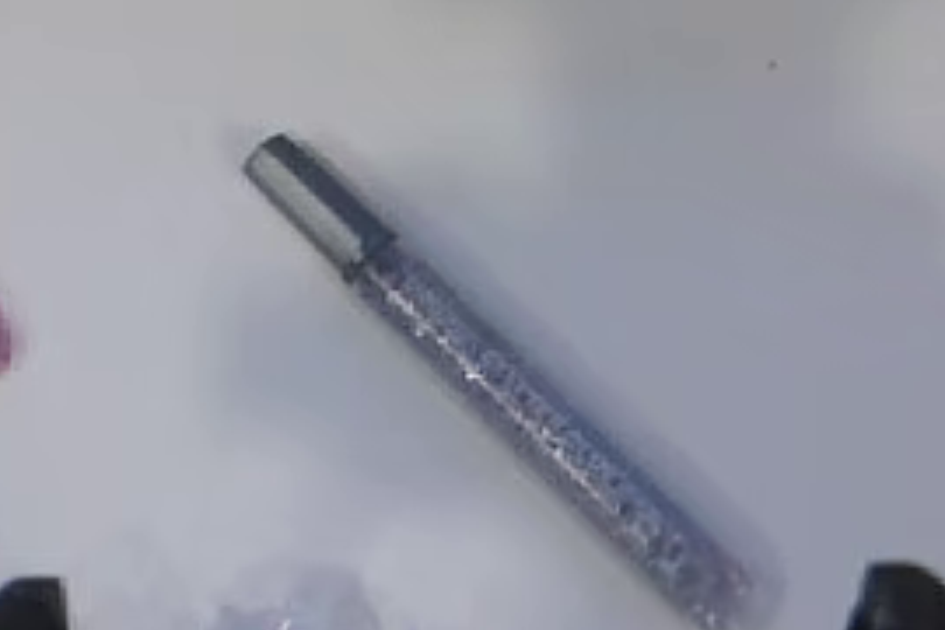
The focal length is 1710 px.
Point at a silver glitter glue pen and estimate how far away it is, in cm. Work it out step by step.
Position in the image: (512, 383)
Opposite edges: (250, 151), (756, 625)
Span in pixels = sqrt((756 - 250)^2 + (625 - 151)^2) = 693 px
Actual span: about 13.2 cm
Depth = focal length * actual span / span in pixels = 1710 * 13.2 / 693 = 32.6 cm
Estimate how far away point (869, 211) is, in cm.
33.7
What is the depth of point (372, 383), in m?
0.336
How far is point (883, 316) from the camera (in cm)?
33.2
